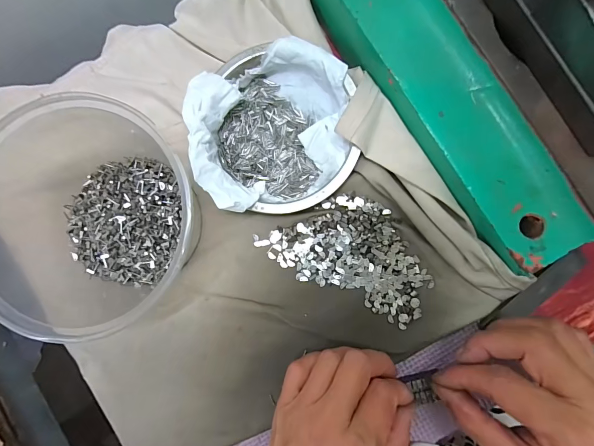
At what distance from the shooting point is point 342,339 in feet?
0.774

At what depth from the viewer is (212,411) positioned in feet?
0.798

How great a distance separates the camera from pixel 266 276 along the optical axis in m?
0.243

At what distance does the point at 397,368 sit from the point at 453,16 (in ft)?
0.793

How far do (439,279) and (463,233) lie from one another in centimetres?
4.3

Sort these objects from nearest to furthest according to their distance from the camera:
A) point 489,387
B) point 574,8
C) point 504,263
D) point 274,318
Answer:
point 574,8
point 489,387
point 504,263
point 274,318

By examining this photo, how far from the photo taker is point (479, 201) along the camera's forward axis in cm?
19.8

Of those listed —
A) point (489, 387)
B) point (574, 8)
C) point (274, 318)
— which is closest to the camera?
point (574, 8)

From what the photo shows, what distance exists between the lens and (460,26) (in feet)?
0.628

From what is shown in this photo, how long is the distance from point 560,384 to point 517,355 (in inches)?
0.88

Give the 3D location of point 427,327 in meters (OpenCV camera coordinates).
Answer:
(0.097, 0.077, 0.234)

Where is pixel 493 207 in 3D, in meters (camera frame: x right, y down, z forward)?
(0.123, -0.010, 0.196)

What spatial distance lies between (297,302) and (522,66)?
0.209 meters

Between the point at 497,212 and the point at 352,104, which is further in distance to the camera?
the point at 352,104

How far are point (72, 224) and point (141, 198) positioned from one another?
6.0cm

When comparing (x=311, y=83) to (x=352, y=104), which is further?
(x=311, y=83)

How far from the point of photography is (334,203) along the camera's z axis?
24.2 cm

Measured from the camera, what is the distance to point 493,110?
193 millimetres

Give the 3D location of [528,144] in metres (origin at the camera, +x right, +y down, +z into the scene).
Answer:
(0.139, -0.047, 0.189)

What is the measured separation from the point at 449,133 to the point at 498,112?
2.9cm

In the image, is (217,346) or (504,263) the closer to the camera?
(504,263)

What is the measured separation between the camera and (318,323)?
0.780 ft

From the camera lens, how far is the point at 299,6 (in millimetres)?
240
